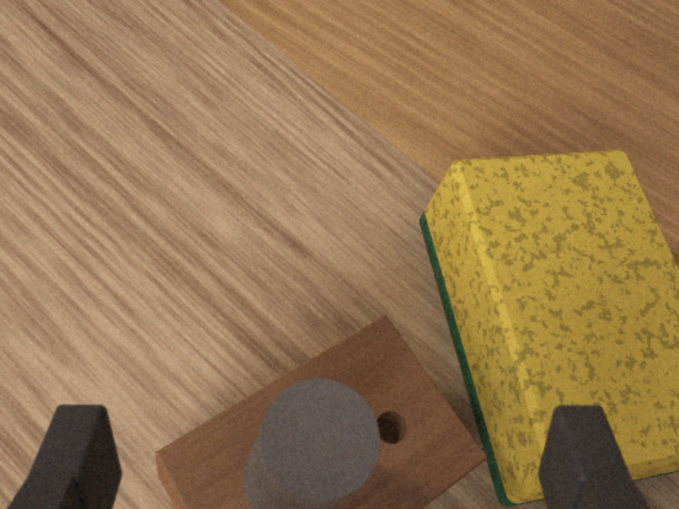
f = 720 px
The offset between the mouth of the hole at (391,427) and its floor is 0.008 metres.
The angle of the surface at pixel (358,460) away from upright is 90 deg.
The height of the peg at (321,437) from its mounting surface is 0.043 metres.
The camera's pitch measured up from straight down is 29 deg.
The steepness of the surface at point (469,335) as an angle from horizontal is 90 deg.
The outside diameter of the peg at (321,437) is 0.024 metres.
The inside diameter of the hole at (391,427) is 0.009 metres.
